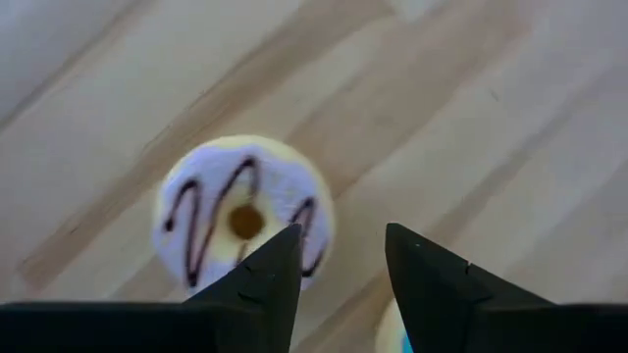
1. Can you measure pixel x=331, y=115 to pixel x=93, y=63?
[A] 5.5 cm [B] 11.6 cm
[B]
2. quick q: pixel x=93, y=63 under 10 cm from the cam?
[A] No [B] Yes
[A]
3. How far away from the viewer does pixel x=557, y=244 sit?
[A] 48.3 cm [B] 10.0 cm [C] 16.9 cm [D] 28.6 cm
[C]
